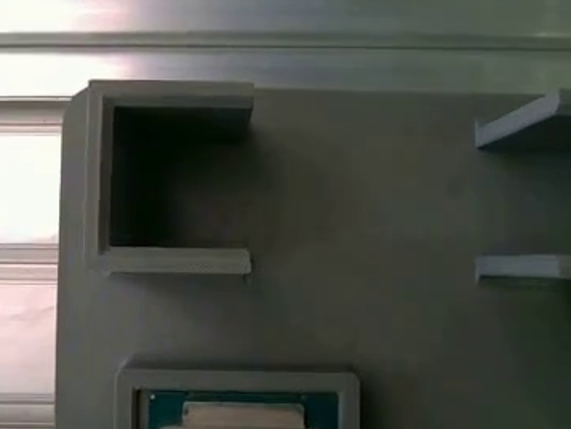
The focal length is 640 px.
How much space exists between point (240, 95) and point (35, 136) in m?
0.07

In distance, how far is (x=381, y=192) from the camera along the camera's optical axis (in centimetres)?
16.9

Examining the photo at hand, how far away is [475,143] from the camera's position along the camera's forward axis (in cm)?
17.3

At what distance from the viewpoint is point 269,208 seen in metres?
0.17

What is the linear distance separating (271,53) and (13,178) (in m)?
0.08

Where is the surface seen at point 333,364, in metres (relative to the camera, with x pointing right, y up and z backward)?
(0.012, -0.038, -0.164)

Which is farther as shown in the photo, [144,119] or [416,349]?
[416,349]

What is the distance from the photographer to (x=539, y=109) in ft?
0.47

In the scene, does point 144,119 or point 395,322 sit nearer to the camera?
point 144,119

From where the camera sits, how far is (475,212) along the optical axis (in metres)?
0.17

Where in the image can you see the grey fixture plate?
[421,338]

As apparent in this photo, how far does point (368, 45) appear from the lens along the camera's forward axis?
178 millimetres

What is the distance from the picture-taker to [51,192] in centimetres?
16.6

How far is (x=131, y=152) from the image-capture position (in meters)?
0.15

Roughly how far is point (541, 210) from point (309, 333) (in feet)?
0.23

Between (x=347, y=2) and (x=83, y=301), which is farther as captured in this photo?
(x=347, y=2)

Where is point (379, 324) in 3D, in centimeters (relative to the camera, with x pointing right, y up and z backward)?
(2.4, -2.8, -16.7)

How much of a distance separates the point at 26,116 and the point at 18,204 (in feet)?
0.08
